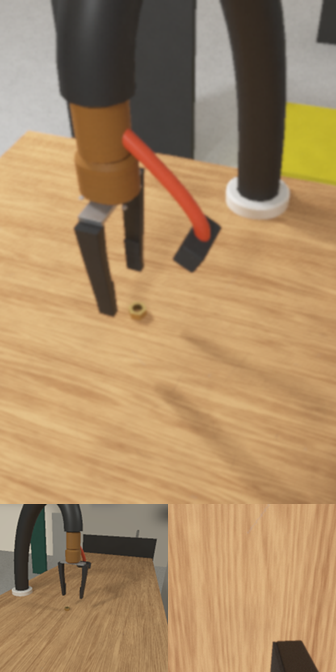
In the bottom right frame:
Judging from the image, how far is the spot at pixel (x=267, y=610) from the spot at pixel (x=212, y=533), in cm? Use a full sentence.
The distance of the spot at pixel (x=267, y=610) from the spot at pixel (x=212, y=533) is about 5.1 centimeters.
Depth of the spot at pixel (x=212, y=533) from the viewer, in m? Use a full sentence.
The range from the camera to the spot at pixel (x=212, y=533) is 0.161 meters.
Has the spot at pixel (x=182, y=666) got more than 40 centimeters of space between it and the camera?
no
